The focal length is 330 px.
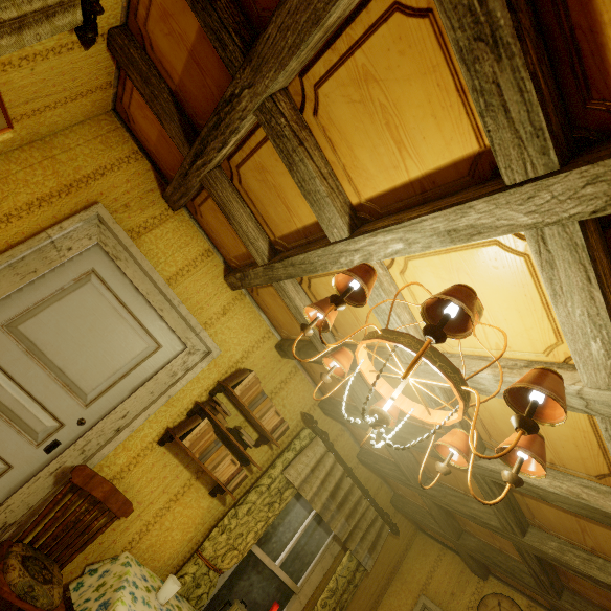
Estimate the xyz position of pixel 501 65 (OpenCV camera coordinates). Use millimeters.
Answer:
(492, -603, 860)

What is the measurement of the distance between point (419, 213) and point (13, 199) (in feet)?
8.73

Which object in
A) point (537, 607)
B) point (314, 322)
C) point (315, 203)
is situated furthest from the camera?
point (537, 607)

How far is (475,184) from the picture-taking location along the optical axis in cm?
120

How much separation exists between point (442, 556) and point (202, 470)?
3.20 m

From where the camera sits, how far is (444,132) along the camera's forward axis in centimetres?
116

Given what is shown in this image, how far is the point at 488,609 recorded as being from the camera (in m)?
3.45

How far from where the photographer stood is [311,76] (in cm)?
135

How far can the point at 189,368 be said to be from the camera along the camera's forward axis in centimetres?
286

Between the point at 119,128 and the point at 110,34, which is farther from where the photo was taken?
the point at 119,128

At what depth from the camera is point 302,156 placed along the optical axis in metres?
1.50

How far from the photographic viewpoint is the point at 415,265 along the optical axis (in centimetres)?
161

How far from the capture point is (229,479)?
9.14 ft

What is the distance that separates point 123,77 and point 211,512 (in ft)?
11.4

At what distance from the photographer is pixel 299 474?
3.16m

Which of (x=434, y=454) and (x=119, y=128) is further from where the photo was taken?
(x=119, y=128)

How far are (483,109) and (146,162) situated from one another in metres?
2.63

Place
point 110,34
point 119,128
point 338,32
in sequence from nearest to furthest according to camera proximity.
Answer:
point 338,32
point 110,34
point 119,128

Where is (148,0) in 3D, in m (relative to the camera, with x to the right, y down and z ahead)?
(-0.79, -1.53, 1.66)

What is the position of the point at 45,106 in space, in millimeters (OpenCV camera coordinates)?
(-1648, -1260, 2080)

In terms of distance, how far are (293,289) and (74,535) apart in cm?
239

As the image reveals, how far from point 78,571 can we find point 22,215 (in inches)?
102

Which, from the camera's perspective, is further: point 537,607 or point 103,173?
point 537,607
